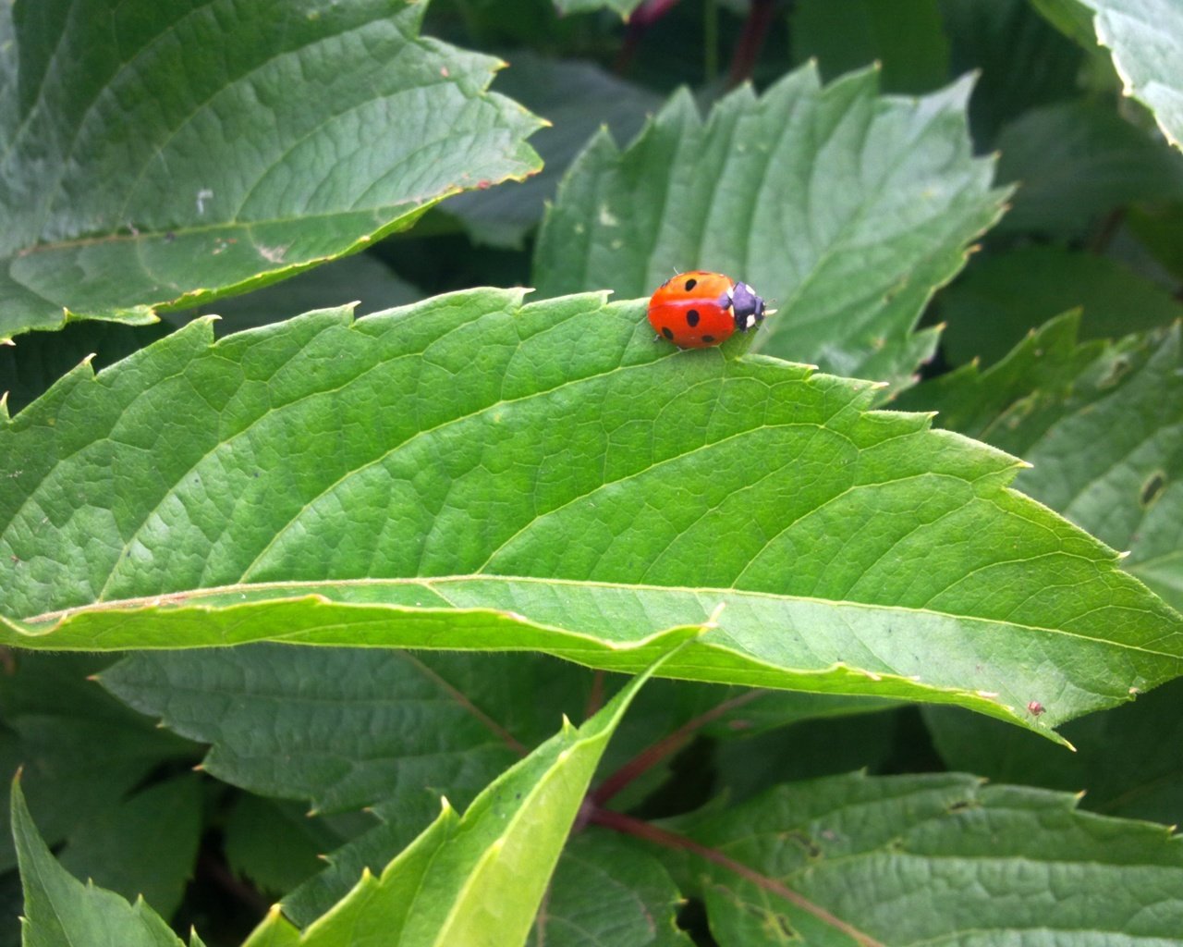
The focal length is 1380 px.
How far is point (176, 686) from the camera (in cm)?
8.9
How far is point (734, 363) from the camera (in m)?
0.081
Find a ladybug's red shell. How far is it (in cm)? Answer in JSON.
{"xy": [702, 309], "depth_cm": 8.3}
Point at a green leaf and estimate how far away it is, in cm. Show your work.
Position in the image: (786, 215)
Edges: (549, 215), (1000, 211)
Size in pixels = sqrt((1000 - 549)^2 + (215 - 211)^2) = 451 px
Actual size ≈ 3.5 cm
Depth = focal length * actual size / size in pixels = 1380 * 3.5 / 451 = 10.7 cm
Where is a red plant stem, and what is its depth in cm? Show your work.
Position in the image: (665, 748)
Edges: (591, 798), (762, 690)
Size in pixels = sqrt((762 - 591)^2 + (798 - 690)^2) = 202 px
Actual size ≈ 1.5 cm
Depth = focal length * actual size / size in pixels = 1380 * 1.5 / 202 = 10.2 cm
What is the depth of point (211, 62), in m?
0.092
